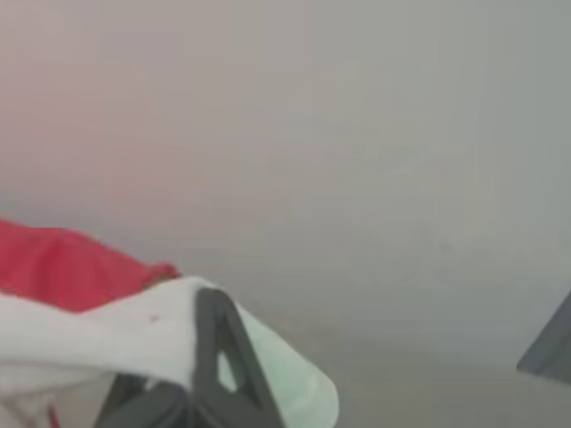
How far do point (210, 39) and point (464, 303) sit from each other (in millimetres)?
266

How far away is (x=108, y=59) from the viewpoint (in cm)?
38.5

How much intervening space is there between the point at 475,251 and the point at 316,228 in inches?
4.20

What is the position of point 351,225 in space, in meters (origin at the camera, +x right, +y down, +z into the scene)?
(0.043, 0.008, 0.451)

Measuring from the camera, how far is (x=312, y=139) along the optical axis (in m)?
0.411

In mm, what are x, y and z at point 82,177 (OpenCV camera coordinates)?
(-145, -25, 446)

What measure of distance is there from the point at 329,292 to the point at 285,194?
94 millimetres

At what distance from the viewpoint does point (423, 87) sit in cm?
38.9

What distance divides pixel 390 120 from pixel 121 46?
16.9cm

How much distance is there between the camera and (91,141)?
42.5 centimetres

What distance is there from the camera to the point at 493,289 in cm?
48.6

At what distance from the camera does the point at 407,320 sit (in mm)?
505

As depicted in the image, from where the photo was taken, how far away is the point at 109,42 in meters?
0.378

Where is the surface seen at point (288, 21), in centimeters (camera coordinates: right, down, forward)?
(0.1, -10.8, 36.5)

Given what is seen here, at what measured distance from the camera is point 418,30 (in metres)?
0.370

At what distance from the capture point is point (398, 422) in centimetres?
29.4
